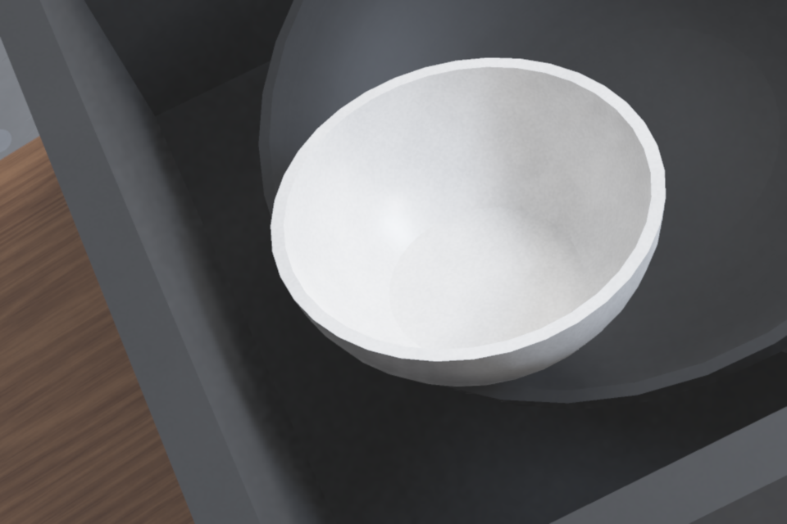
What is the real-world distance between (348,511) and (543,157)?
0.431ft

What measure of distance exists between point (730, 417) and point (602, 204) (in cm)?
10.6

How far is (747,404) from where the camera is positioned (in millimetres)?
478

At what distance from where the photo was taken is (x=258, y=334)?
51.7 cm

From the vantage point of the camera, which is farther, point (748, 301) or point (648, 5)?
point (648, 5)

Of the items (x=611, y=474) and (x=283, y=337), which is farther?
(x=283, y=337)

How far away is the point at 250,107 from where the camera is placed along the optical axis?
55.3 centimetres

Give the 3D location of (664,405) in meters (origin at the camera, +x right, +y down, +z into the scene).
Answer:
(0.077, 0.041, 0.483)

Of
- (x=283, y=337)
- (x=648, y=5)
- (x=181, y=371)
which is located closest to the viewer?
(x=181, y=371)

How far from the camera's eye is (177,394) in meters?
0.326

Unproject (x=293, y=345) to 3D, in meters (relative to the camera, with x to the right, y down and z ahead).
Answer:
(-0.030, 0.025, 0.513)

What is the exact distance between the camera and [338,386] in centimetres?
50.4

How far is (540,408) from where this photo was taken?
489mm

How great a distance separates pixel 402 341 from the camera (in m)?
0.395

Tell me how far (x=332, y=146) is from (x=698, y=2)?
0.119m

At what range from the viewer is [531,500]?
0.478 m

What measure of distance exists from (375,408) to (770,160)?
0.140m

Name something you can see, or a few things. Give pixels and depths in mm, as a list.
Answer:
- bowl [470, 219]: 418 mm
